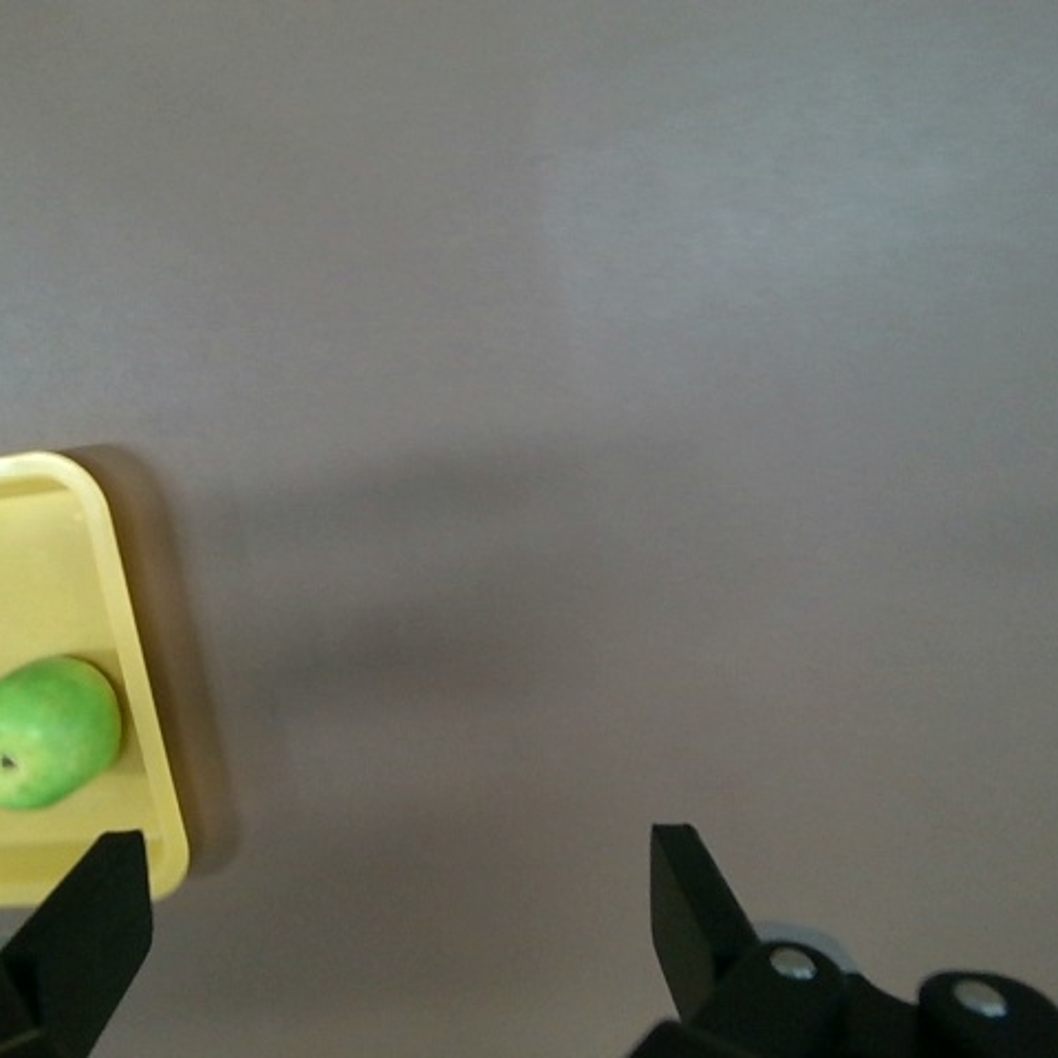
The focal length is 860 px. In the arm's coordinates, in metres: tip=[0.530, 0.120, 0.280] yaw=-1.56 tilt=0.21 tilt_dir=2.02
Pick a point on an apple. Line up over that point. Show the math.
Apple: at (38, 732)
Going straight down, the gripper lands at: (535, 538)
Gap right in the image ≈ -0.248 m
Gap up in the image ≈ -0.096 m
Image right, in the arm's axes = (cos(yaw), sin(yaw)) = (cos(-1.56), sin(-1.56)) = (0.011, -1.000)
Image up, in the arm's axes = (-sin(yaw), cos(yaw)) = (1.000, 0.011)
Move = gap right · image right + gap up · image up = -0.248 · (0.011, -1.000) + (-0.096) · (1.000, 0.011) = (-0.099, 0.247) m
Target = tip + move = (0.530, 0.120) + (-0.099, 0.247) = (0.431, 0.367) m
Length of the move = √((-0.099)² + 0.247²) = 0.266 m
Lined up before the move (within 0.02 m)? 0.266 ≥ 0.02, so no
